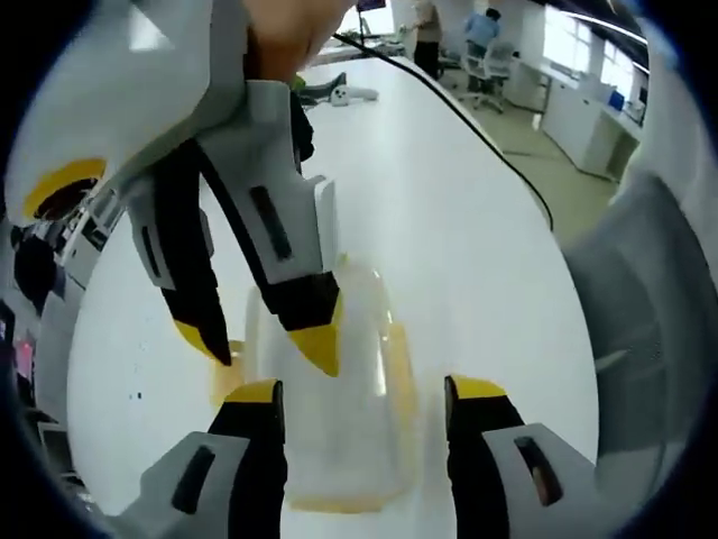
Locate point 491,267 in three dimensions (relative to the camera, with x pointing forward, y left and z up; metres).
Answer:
(0.237, -0.140, 0.002)

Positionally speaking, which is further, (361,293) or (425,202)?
(425,202)

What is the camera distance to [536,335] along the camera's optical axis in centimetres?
18.9

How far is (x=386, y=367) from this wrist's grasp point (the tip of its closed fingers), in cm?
8.6

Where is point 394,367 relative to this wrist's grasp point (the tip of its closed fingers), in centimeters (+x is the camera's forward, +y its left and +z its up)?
(7.4, -2.9, -3.6)

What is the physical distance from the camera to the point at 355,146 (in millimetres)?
400

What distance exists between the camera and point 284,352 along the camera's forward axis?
21.7 cm

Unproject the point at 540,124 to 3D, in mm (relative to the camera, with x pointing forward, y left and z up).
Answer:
(2023, -2286, 1902)

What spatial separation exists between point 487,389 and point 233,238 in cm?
34.9

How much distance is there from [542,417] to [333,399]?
0.20 m

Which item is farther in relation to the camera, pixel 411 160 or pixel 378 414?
pixel 411 160

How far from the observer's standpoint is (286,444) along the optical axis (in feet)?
0.55

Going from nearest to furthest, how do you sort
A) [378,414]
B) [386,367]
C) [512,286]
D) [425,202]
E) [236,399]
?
[236,399]
[378,414]
[386,367]
[512,286]
[425,202]

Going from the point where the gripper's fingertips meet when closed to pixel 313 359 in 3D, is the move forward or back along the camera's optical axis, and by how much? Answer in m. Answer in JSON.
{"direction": "back", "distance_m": 0.020}

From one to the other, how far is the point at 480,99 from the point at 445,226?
3.11 m

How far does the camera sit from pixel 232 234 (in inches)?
12.47

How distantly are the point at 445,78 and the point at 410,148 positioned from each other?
3285 millimetres

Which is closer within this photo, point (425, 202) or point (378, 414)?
point (378, 414)

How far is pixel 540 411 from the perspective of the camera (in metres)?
0.15

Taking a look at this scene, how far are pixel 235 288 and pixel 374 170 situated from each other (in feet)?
0.87

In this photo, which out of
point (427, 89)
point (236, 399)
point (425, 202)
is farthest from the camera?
point (427, 89)

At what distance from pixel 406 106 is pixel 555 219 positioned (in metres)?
1.46

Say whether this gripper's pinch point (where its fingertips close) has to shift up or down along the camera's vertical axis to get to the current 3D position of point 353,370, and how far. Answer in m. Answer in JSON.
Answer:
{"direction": "down", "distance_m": 0.039}

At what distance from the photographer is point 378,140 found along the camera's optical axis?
0.40 m

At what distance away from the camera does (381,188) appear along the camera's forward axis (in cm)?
32.5

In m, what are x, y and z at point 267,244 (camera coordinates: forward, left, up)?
(0.075, 0.032, 0.009)

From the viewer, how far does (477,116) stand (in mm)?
2086
